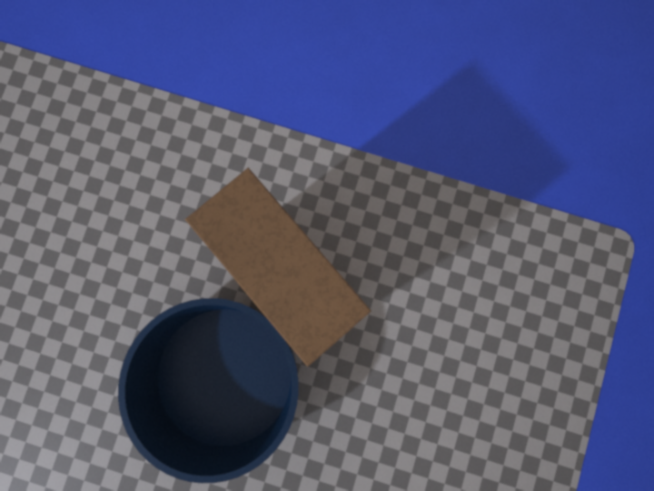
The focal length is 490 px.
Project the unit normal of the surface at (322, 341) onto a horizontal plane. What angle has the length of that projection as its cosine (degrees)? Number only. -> 90
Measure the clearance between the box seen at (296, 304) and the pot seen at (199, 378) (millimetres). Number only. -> 8
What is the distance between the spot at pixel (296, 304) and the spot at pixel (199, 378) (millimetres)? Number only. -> 157
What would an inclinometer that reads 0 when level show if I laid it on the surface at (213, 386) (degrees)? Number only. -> 0
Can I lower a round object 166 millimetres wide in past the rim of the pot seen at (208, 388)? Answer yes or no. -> no
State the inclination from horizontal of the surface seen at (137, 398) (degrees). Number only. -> 86
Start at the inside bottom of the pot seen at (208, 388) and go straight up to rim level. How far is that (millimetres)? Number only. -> 50
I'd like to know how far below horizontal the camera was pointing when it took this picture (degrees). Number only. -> 84
